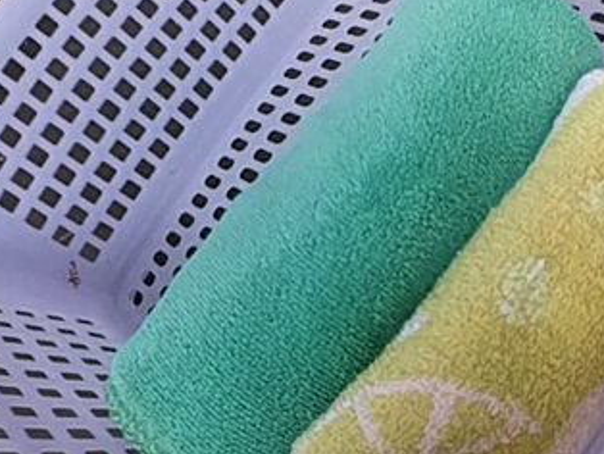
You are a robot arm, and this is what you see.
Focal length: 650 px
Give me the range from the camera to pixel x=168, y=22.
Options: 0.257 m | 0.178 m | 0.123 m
0.257 m
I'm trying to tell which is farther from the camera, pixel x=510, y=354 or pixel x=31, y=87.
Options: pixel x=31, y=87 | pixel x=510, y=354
pixel x=31, y=87
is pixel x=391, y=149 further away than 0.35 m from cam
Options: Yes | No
No
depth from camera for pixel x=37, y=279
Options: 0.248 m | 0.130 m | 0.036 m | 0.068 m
0.248 m
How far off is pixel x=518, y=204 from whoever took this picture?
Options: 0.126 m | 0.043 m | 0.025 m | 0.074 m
0.126 m
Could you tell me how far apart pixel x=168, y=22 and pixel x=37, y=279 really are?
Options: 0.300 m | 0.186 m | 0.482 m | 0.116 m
0.116 m
